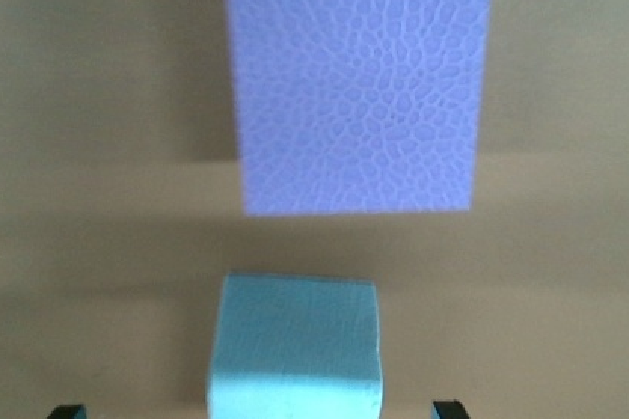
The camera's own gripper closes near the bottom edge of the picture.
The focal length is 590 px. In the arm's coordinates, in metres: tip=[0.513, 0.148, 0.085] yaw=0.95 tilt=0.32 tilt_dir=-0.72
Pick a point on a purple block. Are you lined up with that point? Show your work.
Purple block: at (358, 56)
Going straight down, the gripper lands at: (277, 262)
Error right in the picture ≈ 0.026 m
Error up in the picture ≈ 0.095 m
Picture right, in the arm's axes = (cos(yaw), sin(yaw)) = (cos(0.95), sin(0.95)) = (0.582, 0.813)
Picture up, in the arm's axes = (-sin(yaw), cos(yaw)) = (-0.813, 0.582)
Move = error right * picture right + error up * picture up = 0.026 * (0.582, 0.813) + 0.095 * (-0.813, 0.582) = (-0.062, 0.076) m
Target = tip + move = (0.513, 0.148) + (-0.062, 0.076) = (0.451, 0.224) m
Distance to move = sqrt((-0.062)^2 + 0.076^2) = 0.098 m
Lined up (within 0.02 m)? 0.098 >= 0.02, so no
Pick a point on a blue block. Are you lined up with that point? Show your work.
Blue block: at (297, 377)
Going straight down, the gripper lands at: (277, 262)
Error right in the picture ≈ 0.010 m
Error up in the picture ≈ -0.009 m
Picture right, in the arm's axes = (cos(yaw), sin(yaw)) = (cos(0.95), sin(0.95)) = (0.582, 0.813)
Picture up, in the arm's axes = (-sin(yaw), cos(yaw)) = (-0.813, 0.582)
Move = error right * picture right + error up * picture up = 0.010 * (0.582, 0.813) + (-0.009) * (-0.813, 0.582) = (0.013, 0.003) m
Target = tip + move = (0.513, 0.148) + (0.013, 0.003) = (0.526, 0.151) m
Distance to move = sqrt(0.013^2 + 0.003^2) = 0.013 m
Lined up (within 0.02 m)? 0.013 < 0.02, so yes
